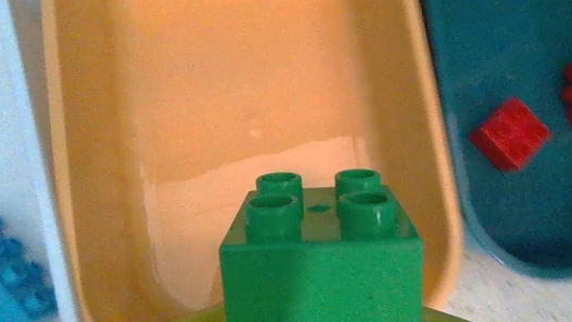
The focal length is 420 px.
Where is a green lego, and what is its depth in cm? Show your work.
Pixel: (320, 266)
Opposite edges: (225, 301), (420, 301)
Size in pixels = 420 - 225 = 195 px
Real size: about 2.7 cm
Distance = focal length * real size / size in pixels = 420 * 2.7 / 195 = 5.8 cm
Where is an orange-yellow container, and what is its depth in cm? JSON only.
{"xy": [225, 49], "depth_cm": 24.7}
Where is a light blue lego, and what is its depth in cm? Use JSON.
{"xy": [15, 297], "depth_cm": 18.4}
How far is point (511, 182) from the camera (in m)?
0.263
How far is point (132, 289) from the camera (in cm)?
20.1
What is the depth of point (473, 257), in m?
0.256
